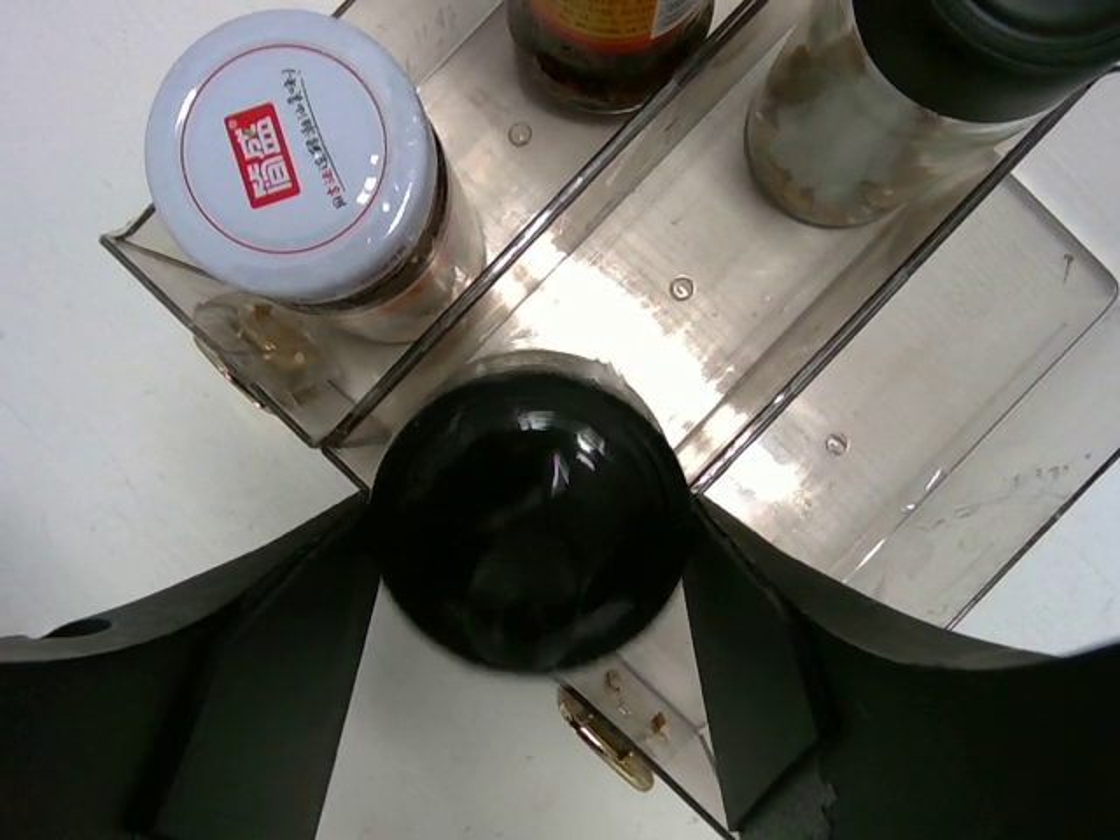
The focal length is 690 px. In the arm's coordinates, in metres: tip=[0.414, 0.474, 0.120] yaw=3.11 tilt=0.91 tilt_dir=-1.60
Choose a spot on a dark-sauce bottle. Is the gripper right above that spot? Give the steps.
Dark-sauce bottle: pixel (602, 35)
Spot straight below the gripper: (531, 506)
Offset right in the image ~ 0.016 m
Offset up in the image ~ 0.125 m
Image right, in the arm's axes = (cos(yaw), sin(yaw)) = (cos(3.11), sin(3.11)) = (-1.000, 0.032)
Image up, in the arm's axes = (-sin(yaw), cos(yaw)) = (-0.032, -1.000)
Move = offset right * image right + offset up * image up = 0.016 * (-1.000, 0.032) + 0.125 * (-0.032, -1.000) = (-0.020, -0.124) m
New position = tip + move = (0.414, 0.474) + (-0.020, -0.124) = (0.394, 0.350) m
Distance to move = sqrt((-0.020)**2 + (-0.124)**2) = 0.126 m
Lined up (within 0.02 m)? 0.126 >= 0.02, so no
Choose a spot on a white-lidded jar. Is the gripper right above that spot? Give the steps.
White-lidded jar: pixel (289, 154)
Spot straight below the gripper: (531, 506)
Offset right in the image ~ -0.051 m
Offset up in the image ~ 0.074 m
Image right, in the arm's axes = (cos(yaw), sin(yaw)) = (cos(3.11), sin(3.11)) = (-1.000, 0.032)
Image up, in the arm's axes = (-sin(yaw), cos(yaw)) = (-0.032, -1.000)
Move = offset right * image right + offset up * image up = -0.051 * (-1.000, 0.032) + 0.074 * (-0.032, -1.000) = (0.049, -0.076) m
New position = tip + move = (0.414, 0.474) + (0.049, -0.076) = (0.463, 0.398) m
Distance to move = sqrt(0.049**2 + (-0.076)**2) = 0.090 m
Lined up (within 0.02 m)? 0.090 >= 0.02, so no
